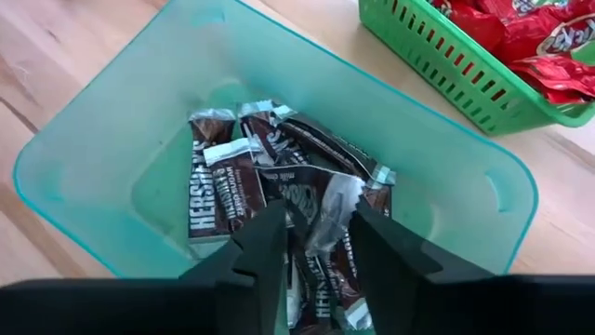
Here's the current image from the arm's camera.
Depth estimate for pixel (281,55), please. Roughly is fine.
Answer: Approximately 0.16 m.
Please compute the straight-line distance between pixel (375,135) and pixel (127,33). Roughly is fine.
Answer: That's roughly 0.20 m.
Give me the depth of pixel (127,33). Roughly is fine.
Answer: I'd say 0.22 m.
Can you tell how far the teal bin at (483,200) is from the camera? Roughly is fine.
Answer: 0.13 m from the camera.
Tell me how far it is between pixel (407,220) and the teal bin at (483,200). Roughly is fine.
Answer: ~0.05 m
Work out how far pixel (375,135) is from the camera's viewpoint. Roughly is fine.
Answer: Somewhere near 0.16 m.
